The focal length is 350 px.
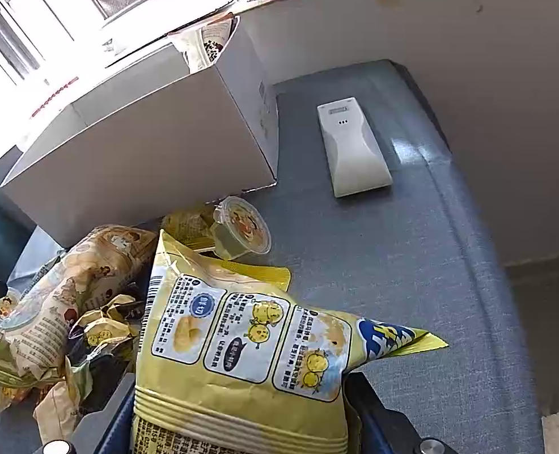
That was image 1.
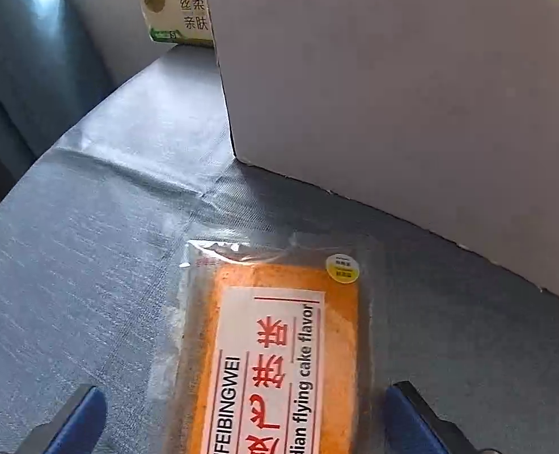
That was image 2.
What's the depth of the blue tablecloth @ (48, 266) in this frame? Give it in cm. 14.8 centimetres.
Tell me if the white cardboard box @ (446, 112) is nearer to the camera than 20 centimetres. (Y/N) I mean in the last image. Y.
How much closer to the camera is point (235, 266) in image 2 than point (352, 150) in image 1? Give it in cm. 12.2 centimetres.
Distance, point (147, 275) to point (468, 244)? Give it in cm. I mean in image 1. 24.2 centimetres.
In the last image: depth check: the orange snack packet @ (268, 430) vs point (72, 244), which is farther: Point (72, 244).
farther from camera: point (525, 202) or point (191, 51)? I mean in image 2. Point (191, 51).
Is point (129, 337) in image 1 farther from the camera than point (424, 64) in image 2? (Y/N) Y.
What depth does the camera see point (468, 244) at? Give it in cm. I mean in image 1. 20.3 centimetres.
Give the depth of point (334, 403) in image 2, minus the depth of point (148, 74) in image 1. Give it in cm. -31.9 centimetres.
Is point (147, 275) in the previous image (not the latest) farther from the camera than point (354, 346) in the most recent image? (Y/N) Y.
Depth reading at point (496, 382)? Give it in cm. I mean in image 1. 14.2 centimetres.
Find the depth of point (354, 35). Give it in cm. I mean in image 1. 42.1 centimetres.
